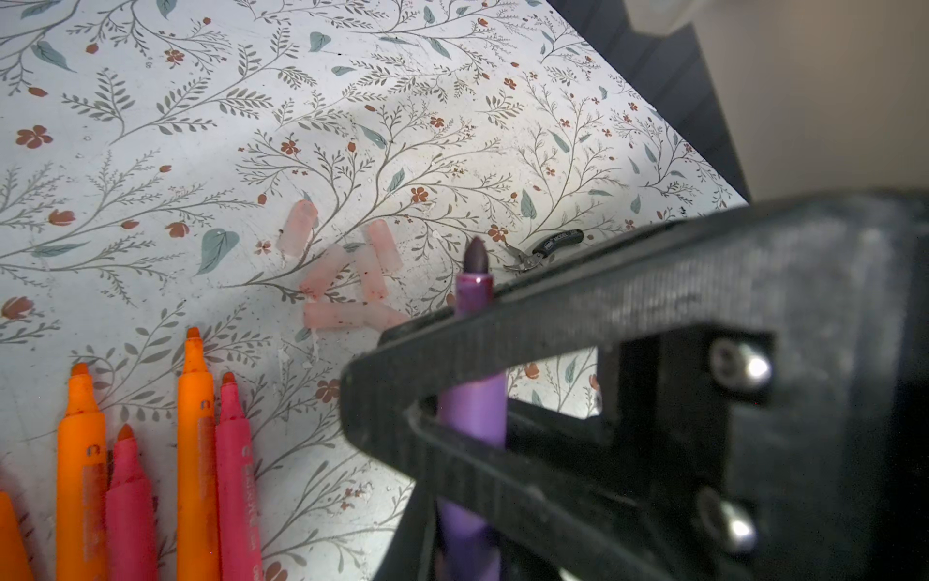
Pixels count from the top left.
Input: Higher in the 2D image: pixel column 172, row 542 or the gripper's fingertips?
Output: the gripper's fingertips
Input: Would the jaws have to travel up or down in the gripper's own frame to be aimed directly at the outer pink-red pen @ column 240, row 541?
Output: down
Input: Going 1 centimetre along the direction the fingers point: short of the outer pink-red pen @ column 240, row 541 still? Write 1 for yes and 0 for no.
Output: 1
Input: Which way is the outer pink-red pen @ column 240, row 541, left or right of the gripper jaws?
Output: left
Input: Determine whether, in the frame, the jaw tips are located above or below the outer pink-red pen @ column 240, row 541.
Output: above
